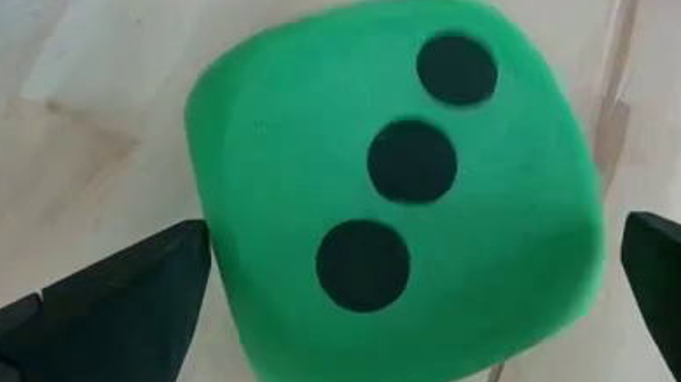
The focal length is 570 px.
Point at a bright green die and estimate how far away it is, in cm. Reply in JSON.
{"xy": [397, 197], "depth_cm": 10.8}
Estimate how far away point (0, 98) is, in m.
0.183
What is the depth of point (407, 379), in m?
0.103
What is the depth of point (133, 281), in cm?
7.9
